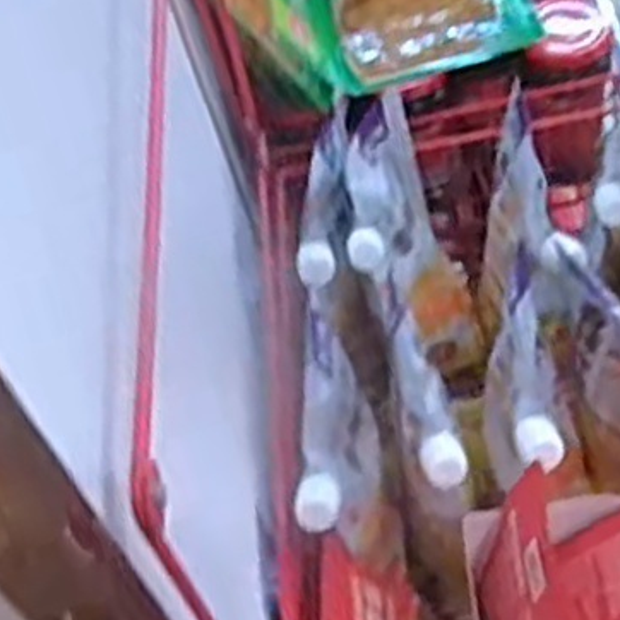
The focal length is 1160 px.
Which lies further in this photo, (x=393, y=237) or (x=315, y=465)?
(x=393, y=237)

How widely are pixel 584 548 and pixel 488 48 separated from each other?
0.32 meters

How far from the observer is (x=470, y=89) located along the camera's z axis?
2.511ft

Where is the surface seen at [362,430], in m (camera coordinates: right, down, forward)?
(0.028, 0.063, 0.625)

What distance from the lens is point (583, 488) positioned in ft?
2.21

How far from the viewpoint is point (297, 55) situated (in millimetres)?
718

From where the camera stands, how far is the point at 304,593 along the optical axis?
22.25 inches

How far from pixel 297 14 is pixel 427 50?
0.09 m

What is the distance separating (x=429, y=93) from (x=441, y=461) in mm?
307

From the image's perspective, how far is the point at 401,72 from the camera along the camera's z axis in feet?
2.46

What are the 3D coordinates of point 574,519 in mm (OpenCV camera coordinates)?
(142, 112, 624)

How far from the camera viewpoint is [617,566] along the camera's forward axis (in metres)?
0.58

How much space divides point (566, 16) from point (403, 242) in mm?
200

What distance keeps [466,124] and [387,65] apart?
0.07m

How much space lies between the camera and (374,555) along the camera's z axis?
62.0 cm

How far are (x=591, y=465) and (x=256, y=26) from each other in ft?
1.07

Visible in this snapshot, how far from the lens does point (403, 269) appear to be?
69.6 centimetres

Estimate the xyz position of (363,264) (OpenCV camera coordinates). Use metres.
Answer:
(0.030, -0.025, 0.643)

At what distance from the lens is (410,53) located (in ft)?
2.45

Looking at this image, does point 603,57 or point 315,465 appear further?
point 603,57
